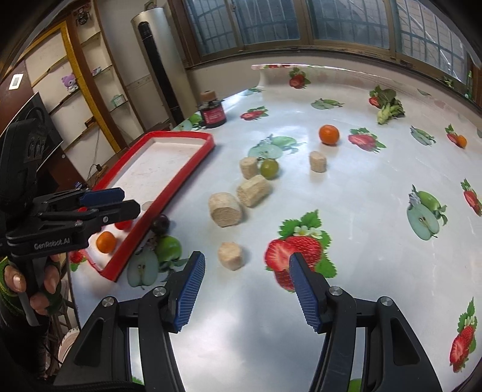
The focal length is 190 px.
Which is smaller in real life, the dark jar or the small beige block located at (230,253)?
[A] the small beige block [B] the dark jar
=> [A] the small beige block
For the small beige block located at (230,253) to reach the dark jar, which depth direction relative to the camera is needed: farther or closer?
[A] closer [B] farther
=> [B] farther
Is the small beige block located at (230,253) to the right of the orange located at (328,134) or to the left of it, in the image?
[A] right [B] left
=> [B] left
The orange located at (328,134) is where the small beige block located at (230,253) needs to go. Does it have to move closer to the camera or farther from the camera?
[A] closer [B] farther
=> [B] farther
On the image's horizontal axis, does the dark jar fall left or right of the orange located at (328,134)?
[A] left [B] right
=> [A] left
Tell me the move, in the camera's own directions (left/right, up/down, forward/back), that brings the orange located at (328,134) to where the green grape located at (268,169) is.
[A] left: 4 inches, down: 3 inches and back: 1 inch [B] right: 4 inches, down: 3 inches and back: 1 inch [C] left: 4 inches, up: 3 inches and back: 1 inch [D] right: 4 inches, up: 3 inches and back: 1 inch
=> [A] left: 4 inches, down: 3 inches and back: 1 inch
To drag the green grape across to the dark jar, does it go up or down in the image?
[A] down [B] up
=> [B] up
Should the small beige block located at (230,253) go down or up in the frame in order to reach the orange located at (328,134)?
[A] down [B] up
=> [B] up
